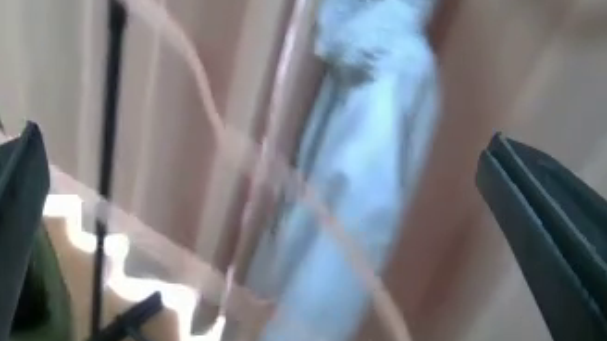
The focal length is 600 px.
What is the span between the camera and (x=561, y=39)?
0.56 metres

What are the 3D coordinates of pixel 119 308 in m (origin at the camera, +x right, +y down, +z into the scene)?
(-0.386, 0.289, 1.213)

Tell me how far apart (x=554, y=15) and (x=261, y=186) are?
1.731ft

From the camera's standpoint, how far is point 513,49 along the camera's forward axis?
58.5 cm

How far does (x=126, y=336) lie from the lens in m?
1.18

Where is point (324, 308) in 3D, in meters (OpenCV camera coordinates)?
(0.013, 0.094, 0.413)

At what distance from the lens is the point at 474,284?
0.78 m

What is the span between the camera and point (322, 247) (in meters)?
0.39

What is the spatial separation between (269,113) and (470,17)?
36.8cm

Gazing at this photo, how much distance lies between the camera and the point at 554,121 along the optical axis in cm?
60.7

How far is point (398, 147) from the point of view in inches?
13.89

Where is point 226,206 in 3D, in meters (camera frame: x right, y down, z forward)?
(-0.136, 0.063, 1.042)

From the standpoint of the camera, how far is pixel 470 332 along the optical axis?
0.83 meters

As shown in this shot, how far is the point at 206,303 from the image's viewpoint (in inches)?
47.76
